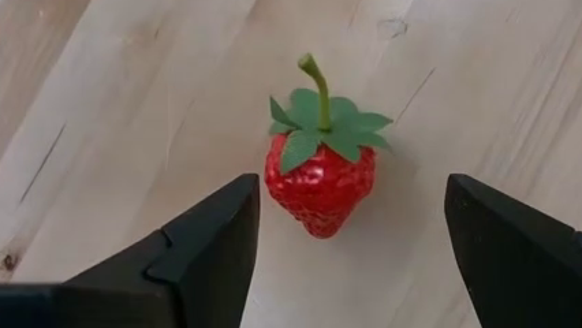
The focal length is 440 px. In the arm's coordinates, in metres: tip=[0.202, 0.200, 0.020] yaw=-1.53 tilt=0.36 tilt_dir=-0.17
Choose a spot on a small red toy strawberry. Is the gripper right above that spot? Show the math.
Small red toy strawberry: at (320, 170)
Going straight down, the gripper lands at: (356, 191)
Error right in the picture ≈ -0.010 m
Error up in the picture ≈ 0.006 m
Picture right, in the arm's axes = (cos(yaw), sin(yaw)) = (cos(-1.53), sin(-1.53)) = (0.041, -0.999)
Picture up, in the arm's axes = (-sin(yaw), cos(yaw)) = (0.999, 0.041)
Move = error right × picture right + error up × picture up = -0.010 × (0.041, -0.999) + 0.006 × (0.999, 0.041) = (0.006, 0.010) m
Target = tip + move = (0.202, 0.200) + (0.006, 0.010) = (0.208, 0.210) m
Distance to move = √(0.006² + 0.010²) = 0.012 m
Lined up (within 0.02 m)? 0.012 < 0.02, so yes
